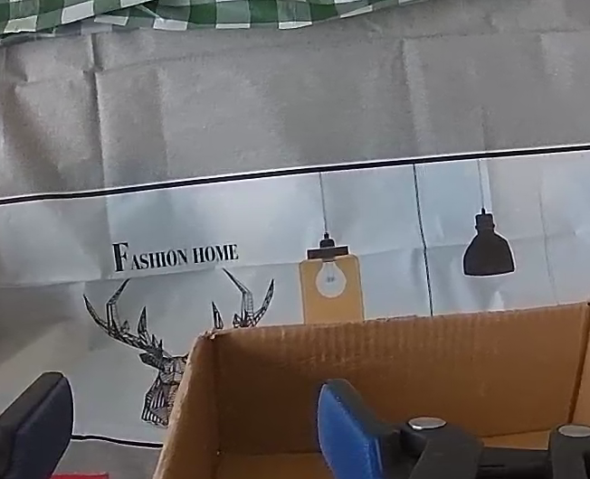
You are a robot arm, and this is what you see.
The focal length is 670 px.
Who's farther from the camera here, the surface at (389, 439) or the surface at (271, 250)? the surface at (271, 250)
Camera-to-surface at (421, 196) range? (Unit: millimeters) around 680 millimeters
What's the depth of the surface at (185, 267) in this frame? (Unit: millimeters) around 681 millimeters
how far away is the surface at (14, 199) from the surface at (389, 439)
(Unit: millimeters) around 625 millimeters
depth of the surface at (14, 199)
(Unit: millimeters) around 642 millimeters
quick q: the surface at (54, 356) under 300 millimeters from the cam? no
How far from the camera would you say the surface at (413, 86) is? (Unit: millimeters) around 676 millimeters
